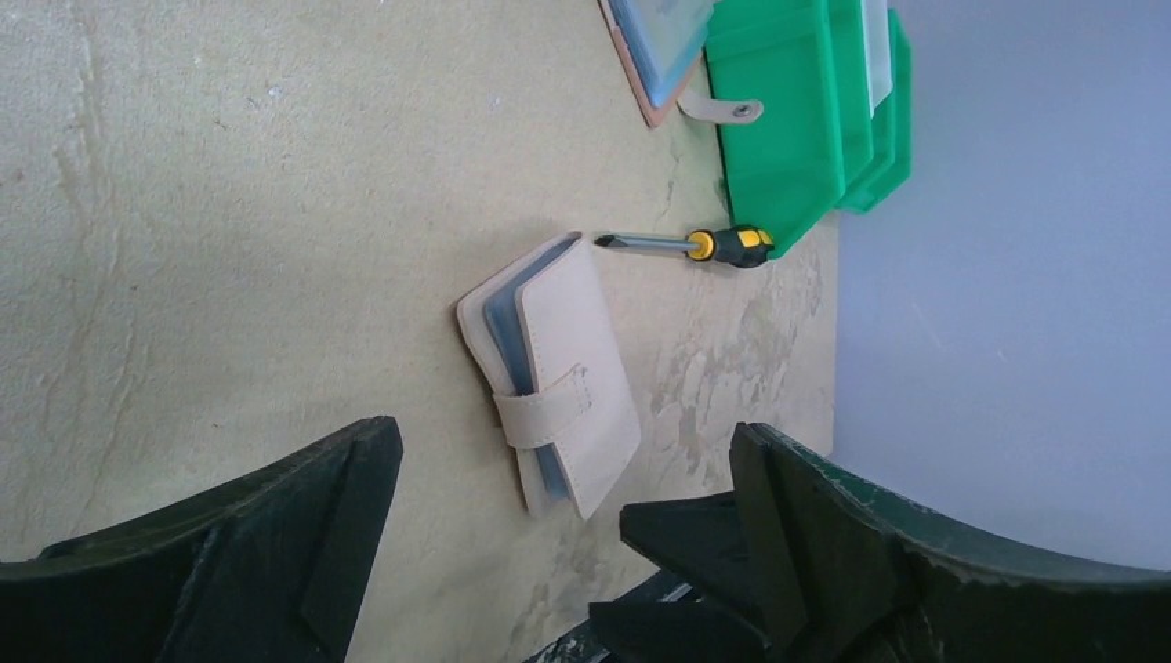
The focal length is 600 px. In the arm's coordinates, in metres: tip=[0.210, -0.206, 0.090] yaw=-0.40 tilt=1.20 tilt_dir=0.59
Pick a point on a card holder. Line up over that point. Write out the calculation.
Card holder: pixel (566, 370)
Where the gripper would land: (368, 416)
Offset right in the image ≈ 0.069 m
Offset up in the image ≈ 0.015 m
Image right, in the arm's axes = (cos(yaw), sin(yaw)) = (cos(-0.40), sin(-0.40)) = (0.921, -0.389)
Image up, in the arm's axes = (-sin(yaw), cos(yaw)) = (0.389, 0.921)
Move = offset right × image right + offset up × image up = 0.069 × (0.921, -0.389) + 0.015 × (0.389, 0.921) = (0.069, -0.013) m
Goal = tip + move = (0.210, -0.206) + (0.069, -0.013) = (0.279, -0.219) m
Distance to move = √(0.069² + (-0.013)²) = 0.070 m
Lined up before moving (within 0.02 m)? 0.070 ≥ 0.02, so no
